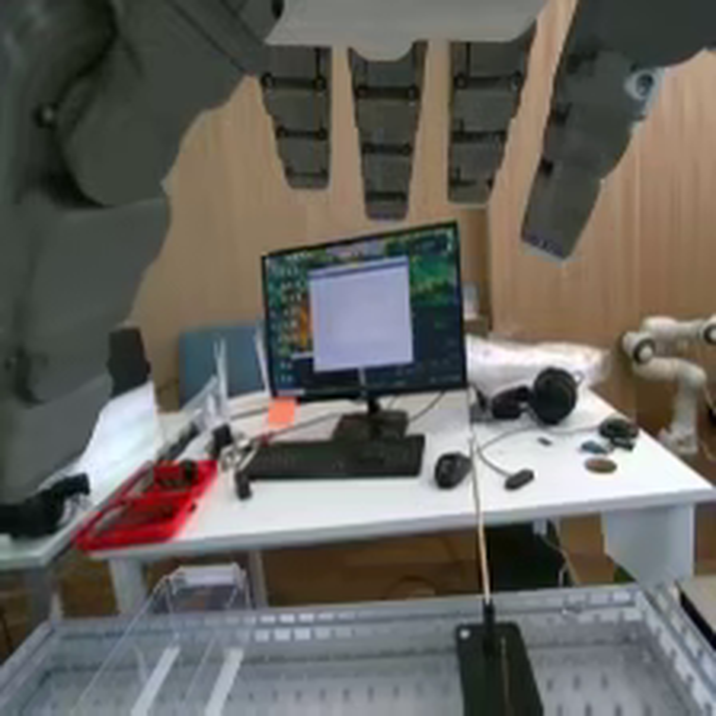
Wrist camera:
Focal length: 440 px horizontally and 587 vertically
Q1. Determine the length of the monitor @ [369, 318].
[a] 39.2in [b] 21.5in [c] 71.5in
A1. b

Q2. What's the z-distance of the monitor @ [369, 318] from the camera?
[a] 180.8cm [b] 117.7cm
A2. b

